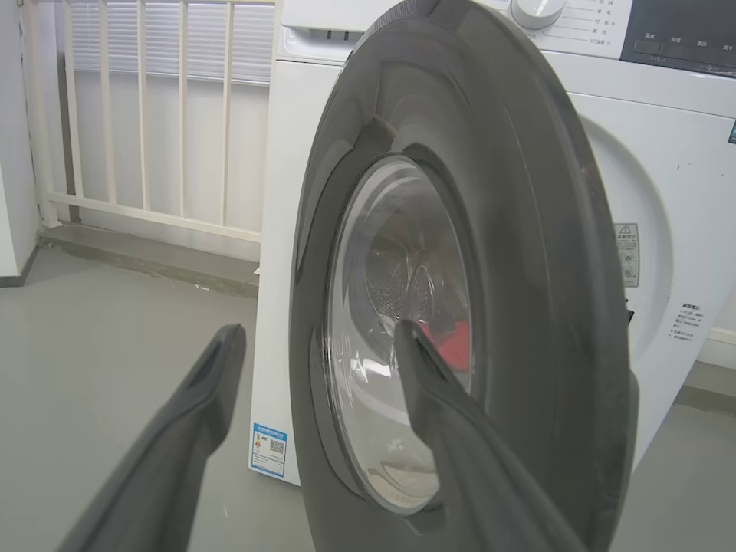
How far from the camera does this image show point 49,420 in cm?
73.3

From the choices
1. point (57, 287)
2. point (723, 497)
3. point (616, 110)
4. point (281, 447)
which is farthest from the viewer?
point (57, 287)

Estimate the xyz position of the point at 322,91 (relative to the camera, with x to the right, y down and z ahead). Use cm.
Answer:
(-5.8, -23.5, 48.0)

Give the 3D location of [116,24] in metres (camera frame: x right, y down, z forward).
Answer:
(-0.946, -0.954, 1.327)

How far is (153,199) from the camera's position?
1.551 m

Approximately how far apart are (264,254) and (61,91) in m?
1.619

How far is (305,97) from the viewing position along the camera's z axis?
1.595ft

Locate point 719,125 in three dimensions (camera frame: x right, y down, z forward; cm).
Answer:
(37.2, -16.0, 41.6)

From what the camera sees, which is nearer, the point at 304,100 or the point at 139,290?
the point at 304,100

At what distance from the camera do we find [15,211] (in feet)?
4.294

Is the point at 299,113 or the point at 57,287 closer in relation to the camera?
the point at 299,113

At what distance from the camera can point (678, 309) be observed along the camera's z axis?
47.0cm

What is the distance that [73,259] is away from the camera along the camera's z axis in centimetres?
160.9

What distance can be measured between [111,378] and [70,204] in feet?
3.781

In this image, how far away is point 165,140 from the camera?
1455 millimetres

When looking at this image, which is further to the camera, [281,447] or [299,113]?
[281,447]

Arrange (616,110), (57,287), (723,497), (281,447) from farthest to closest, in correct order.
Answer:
1. (57,287)
2. (723,497)
3. (281,447)
4. (616,110)

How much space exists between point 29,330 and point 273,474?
0.972 meters

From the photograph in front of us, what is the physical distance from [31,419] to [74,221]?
1.341 meters

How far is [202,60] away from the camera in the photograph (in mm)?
1326

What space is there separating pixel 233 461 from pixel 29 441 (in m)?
0.425

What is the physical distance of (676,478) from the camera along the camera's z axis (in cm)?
91.0

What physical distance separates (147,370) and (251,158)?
86.8 cm
